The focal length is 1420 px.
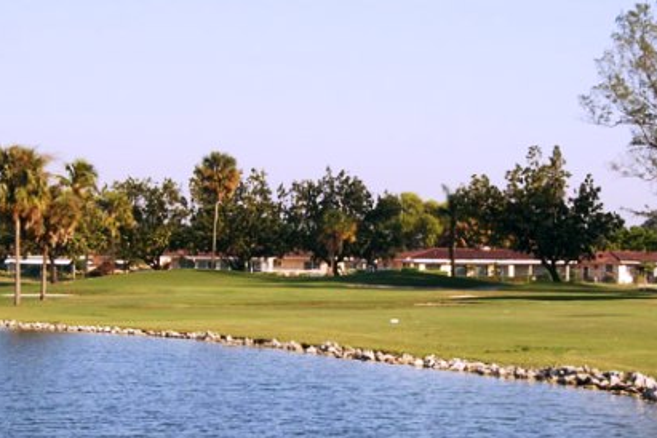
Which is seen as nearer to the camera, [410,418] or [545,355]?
[410,418]

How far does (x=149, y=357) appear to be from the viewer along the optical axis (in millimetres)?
59504

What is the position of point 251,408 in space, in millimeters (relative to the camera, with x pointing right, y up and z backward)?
(-2197, -5424, -40608)

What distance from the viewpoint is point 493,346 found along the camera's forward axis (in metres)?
58.0

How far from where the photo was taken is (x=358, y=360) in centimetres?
5623

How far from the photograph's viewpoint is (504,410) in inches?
1553

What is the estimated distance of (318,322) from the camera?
78752 millimetres

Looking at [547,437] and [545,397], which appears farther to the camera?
[545,397]

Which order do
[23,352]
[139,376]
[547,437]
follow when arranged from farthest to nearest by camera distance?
[23,352]
[139,376]
[547,437]

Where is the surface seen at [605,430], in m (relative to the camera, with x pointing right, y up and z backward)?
(6.92, -5.30, -35.52)

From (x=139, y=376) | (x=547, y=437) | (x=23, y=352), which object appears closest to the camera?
(x=547, y=437)

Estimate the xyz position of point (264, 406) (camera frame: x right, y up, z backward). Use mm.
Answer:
(-1847, -5428, -40986)

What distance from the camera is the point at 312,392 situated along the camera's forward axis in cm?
4440

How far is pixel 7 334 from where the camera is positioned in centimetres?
7593

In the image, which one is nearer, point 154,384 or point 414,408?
point 414,408

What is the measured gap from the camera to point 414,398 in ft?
139

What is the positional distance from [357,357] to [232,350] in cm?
727

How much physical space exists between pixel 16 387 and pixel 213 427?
508 inches

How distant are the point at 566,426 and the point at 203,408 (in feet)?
35.0

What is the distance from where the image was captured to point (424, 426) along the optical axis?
119ft

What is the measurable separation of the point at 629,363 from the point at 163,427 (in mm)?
19640

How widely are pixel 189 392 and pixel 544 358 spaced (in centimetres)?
1381

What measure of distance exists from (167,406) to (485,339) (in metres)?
23.5
